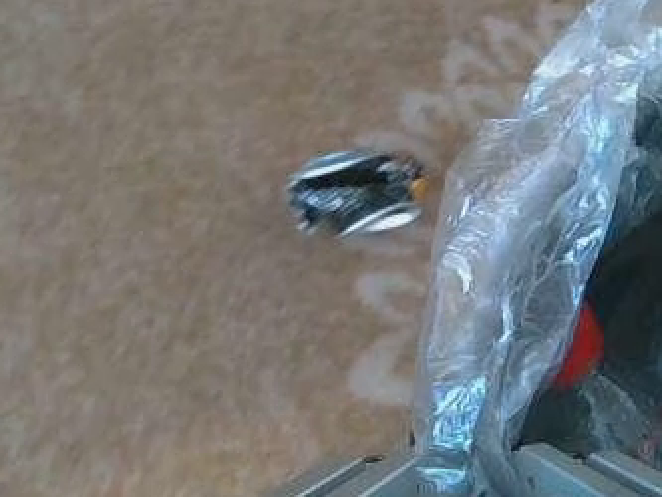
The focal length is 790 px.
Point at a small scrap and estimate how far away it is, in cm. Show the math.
Position in the image: (356, 191)
Endpoints: (289, 198), (426, 186)
Apparent size = sqrt((426 - 289)^2 + (198 - 186)^2) = 138 px
Physical size ≈ 7.9 cm
Depth = focal length * physical size / apparent size = 790 * 7.9 / 138 = 45.2 cm
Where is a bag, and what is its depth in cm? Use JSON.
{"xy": [573, 165], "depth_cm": 16.7}
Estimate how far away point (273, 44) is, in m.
0.526
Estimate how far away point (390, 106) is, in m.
0.523
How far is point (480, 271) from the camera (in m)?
0.162
